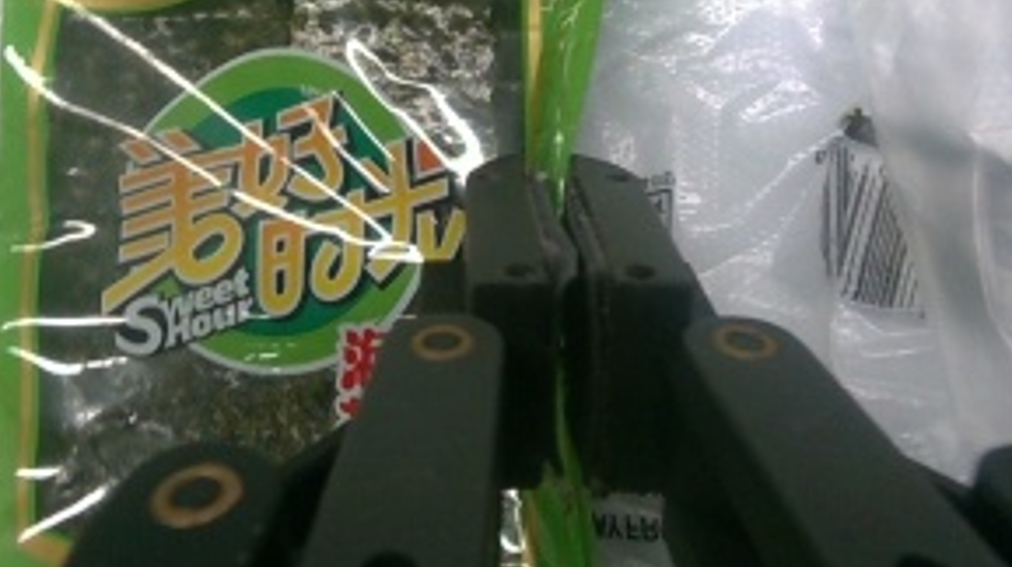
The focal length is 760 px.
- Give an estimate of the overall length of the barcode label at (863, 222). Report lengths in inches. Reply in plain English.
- A ruler laid along the barcode label at (863, 222) would read about 1.1 inches.
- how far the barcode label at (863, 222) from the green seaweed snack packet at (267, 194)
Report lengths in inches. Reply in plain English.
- As the crow flies, the barcode label at (863, 222) to the green seaweed snack packet at (267, 194) is 3.3 inches.
